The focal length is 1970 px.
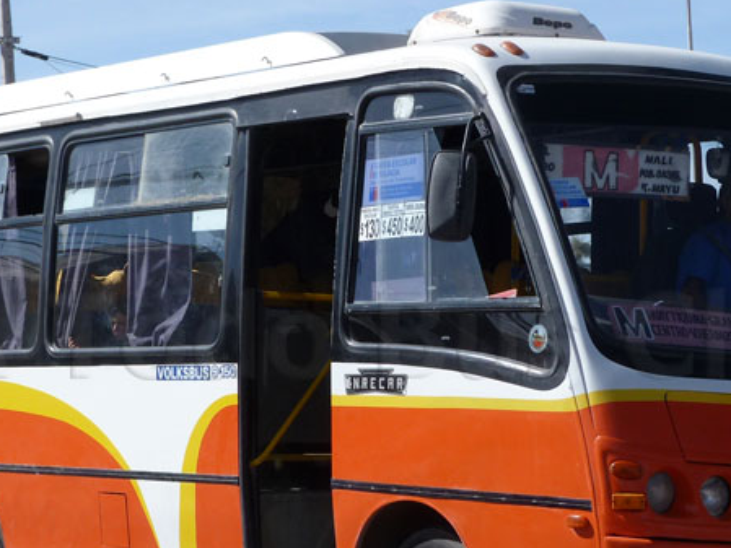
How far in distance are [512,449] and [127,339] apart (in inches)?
119

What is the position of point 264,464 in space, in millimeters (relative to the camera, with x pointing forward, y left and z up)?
(9499, 488, -921)

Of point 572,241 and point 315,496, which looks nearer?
point 572,241

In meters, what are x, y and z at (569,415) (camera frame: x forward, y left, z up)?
(7.72, -0.80, -0.56)

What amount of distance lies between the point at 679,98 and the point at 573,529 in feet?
6.79

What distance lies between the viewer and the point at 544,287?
26.1 ft

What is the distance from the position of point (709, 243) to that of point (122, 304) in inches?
139

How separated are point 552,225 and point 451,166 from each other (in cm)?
50

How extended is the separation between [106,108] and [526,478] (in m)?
3.95

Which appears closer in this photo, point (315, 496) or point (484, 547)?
point (484, 547)

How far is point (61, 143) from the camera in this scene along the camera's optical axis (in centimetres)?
1109

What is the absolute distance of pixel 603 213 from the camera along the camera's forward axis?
26.8 feet

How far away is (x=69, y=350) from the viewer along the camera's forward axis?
10.8m

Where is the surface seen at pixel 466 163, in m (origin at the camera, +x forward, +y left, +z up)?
(8.16, -0.42, 0.46)

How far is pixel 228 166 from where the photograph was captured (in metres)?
9.82

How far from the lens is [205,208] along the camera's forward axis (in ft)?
32.5

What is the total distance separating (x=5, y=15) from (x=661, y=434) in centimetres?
2438

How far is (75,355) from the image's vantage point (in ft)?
35.1

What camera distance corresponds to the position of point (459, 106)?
27.9ft

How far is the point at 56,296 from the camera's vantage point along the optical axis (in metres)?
10.9
